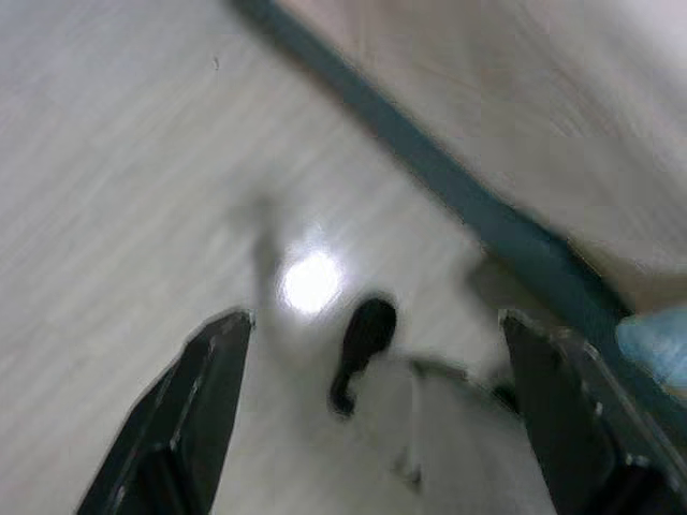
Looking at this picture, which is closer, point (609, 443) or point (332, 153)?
point (609, 443)

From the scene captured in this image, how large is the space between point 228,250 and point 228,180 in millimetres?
116

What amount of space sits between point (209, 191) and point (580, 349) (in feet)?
2.28

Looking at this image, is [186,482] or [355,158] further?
[355,158]

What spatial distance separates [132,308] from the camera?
70.1 centimetres

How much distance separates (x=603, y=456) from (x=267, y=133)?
699 mm

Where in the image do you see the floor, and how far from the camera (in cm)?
(119, 161), 70.8 cm

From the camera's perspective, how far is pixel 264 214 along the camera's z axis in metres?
0.71

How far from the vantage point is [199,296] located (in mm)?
707

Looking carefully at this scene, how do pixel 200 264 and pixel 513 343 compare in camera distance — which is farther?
pixel 200 264

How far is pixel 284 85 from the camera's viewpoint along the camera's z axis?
0.72 m

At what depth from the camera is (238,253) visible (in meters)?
0.70

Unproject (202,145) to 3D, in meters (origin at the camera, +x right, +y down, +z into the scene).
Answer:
(-0.238, -0.179, 0.717)

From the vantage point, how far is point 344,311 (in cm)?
70.1

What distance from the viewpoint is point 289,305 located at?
69.0cm

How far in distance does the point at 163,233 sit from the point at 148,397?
0.69 meters

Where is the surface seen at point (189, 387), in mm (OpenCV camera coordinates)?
(-27, 23, 75)

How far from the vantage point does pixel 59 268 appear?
2.273 feet
